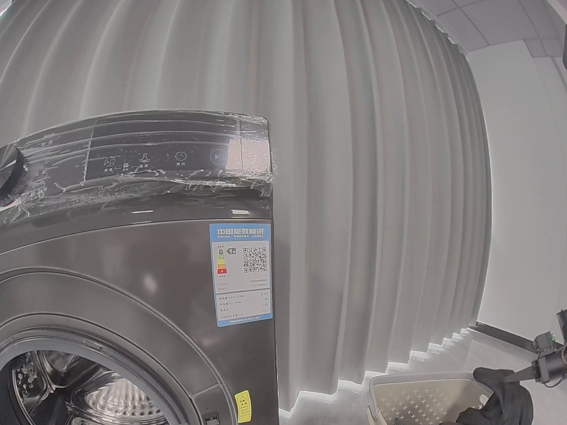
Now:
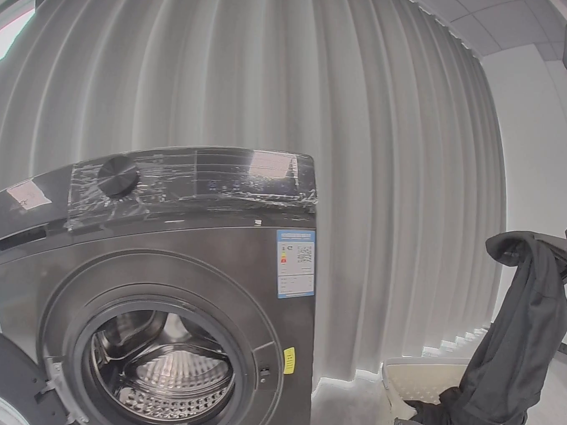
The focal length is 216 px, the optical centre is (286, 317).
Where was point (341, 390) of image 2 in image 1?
[322, 404]
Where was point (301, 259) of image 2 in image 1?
[251, 267]
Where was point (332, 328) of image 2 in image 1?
[311, 337]
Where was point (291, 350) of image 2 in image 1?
[244, 394]
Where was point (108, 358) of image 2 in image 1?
[54, 386]
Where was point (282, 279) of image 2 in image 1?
[221, 299]
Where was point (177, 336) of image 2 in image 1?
hidden
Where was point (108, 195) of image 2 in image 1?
out of view
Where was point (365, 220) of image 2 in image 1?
[346, 215]
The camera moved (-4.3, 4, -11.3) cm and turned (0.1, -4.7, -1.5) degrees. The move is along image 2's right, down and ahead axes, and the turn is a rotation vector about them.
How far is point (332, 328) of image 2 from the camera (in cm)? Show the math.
In image 1: (311, 337)
Lens distortion: small
Corrected for the turn = (311, 337) rotated by (-0.1, 4.7, 1.5) degrees = (329, 339)
Parallax in y = 339 - 328 = 11 px
Pixels from centre = 339 - 317 = 22 px
Depth = (focal length * move down - pixels from centre * move ahead) / parallax = (216 * 4 - 22 * (-11.3)) / 11 = (864 - (-248.6)) / 11 = 1112.6 / 11 = 101.1 cm
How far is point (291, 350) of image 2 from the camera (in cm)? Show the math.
In image 1: (244, 394)
Lens distortion: small
Corrected for the turn = (244, 394) rotated by (-0.1, 4.7, 1.5) degrees = (260, 393)
Parallax in y = 393 - 350 = 43 px
Pixels from centre = 393 - 317 = 76 px
Depth = (focal length * move down - pixels from centre * move ahead) / parallax = (216 * 4 - 76 * (-11.3)) / 43 = (864 - (-858.8)) / 43 = 1722.8 / 43 = 40.1 cm
